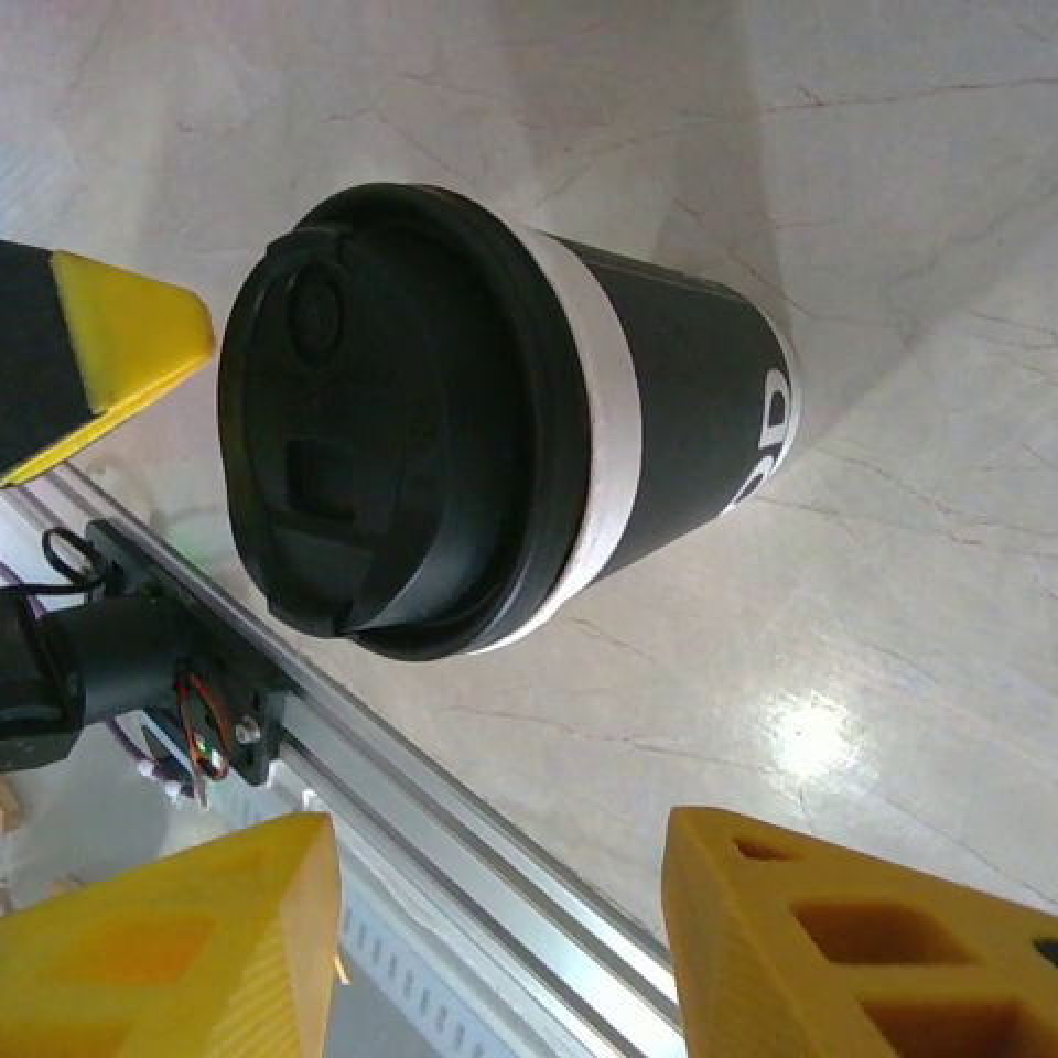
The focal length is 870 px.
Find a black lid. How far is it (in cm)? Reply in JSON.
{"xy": [408, 435], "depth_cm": 13.6}
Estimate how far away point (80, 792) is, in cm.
64.3
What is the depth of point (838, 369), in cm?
21.8
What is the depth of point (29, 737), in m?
0.39
